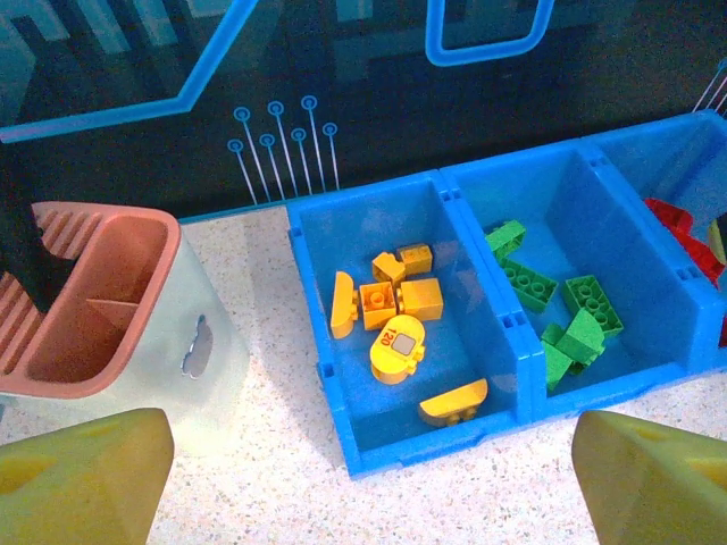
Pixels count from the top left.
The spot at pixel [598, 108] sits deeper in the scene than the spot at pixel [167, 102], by 4.6 inches.
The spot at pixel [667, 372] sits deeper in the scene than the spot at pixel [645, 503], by 11.7 inches.
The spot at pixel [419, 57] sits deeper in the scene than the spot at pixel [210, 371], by 4.2 inches.
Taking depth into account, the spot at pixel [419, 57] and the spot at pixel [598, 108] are 10.5 inches apart.
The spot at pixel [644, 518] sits 2.8 inches from the camera.
